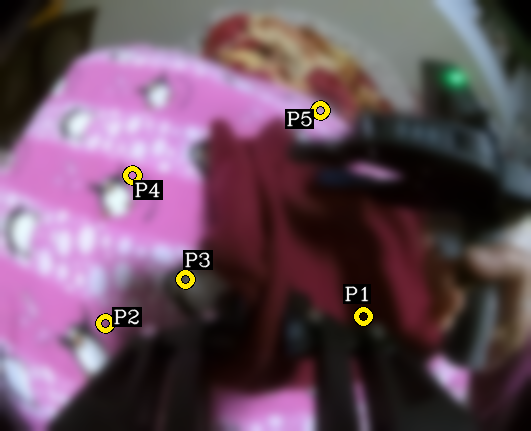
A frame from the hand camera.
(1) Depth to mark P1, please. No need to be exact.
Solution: Depth: 16 cm.
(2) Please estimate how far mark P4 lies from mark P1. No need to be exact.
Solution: approx 26 cm
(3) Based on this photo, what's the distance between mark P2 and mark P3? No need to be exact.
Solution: roughly 8 cm
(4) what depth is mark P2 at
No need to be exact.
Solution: Maybe 10 cm.
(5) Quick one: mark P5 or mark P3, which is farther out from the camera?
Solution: Mark P5 is farther.
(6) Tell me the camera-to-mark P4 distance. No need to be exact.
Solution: I'd estimate 17 cm.
